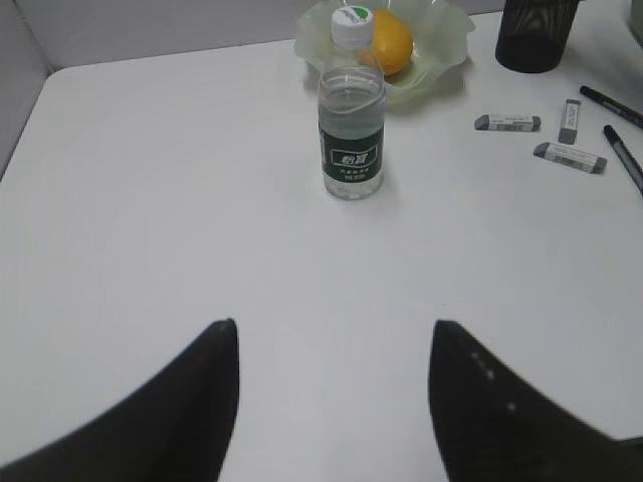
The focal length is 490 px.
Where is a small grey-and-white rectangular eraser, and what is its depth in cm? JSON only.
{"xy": [492, 121], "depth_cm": 53.0}
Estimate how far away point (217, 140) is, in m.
0.56
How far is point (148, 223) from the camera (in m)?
0.48
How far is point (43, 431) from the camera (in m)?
0.35
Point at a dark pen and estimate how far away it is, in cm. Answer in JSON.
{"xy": [626, 158], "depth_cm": 48.5}
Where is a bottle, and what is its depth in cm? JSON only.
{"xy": [352, 82], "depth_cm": 39.8}
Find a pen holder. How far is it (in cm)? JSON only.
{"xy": [537, 25], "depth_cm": 56.4}
